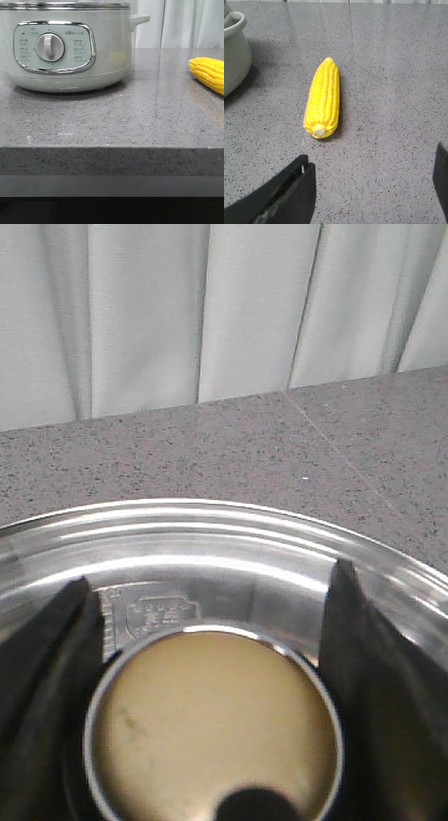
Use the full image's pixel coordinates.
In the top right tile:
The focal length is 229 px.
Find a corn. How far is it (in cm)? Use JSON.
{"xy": [324, 98], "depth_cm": 33.4}
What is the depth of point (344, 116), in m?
0.373
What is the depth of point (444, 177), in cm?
10.0
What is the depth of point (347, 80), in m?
0.440
